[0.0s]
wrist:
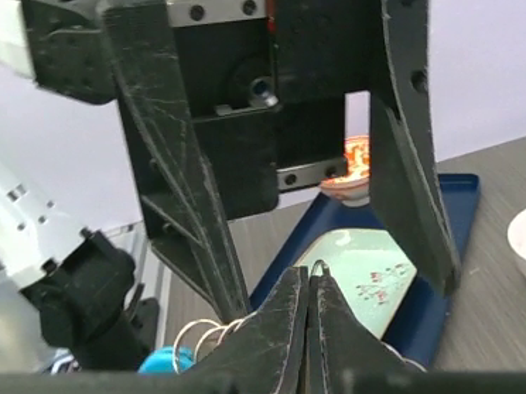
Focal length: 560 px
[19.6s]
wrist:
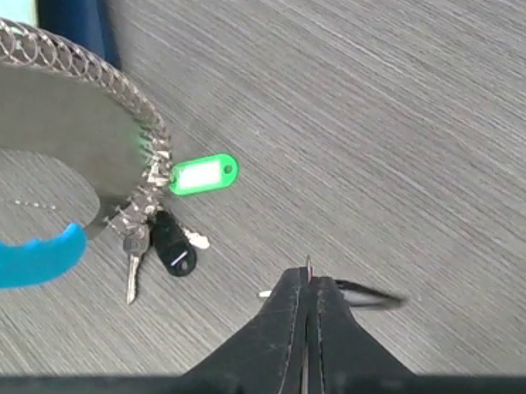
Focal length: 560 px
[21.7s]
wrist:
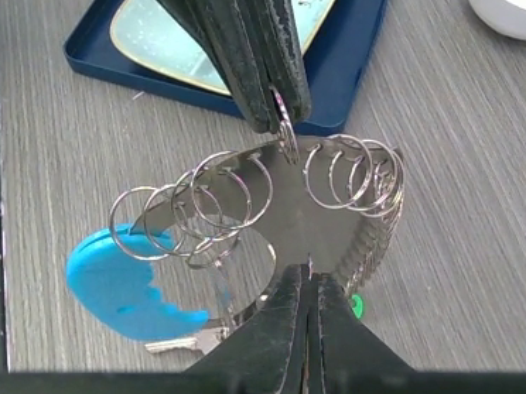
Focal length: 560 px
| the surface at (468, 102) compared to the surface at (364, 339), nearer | The surface at (364, 339). |
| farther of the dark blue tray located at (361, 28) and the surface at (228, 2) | The dark blue tray located at (361, 28). |
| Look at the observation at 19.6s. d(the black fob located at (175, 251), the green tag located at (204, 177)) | 5.1 centimeters. |
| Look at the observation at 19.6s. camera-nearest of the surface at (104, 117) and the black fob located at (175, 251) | The surface at (104, 117). |
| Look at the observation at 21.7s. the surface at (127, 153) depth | 38.4 centimeters. |
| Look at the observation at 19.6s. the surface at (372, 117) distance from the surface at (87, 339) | 23.3 centimeters. |
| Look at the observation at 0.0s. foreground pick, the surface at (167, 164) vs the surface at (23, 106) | The surface at (167, 164). |
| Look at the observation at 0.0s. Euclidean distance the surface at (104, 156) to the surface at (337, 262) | 38.5 centimeters. |
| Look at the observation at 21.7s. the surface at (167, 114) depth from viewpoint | 39.9 centimeters. |
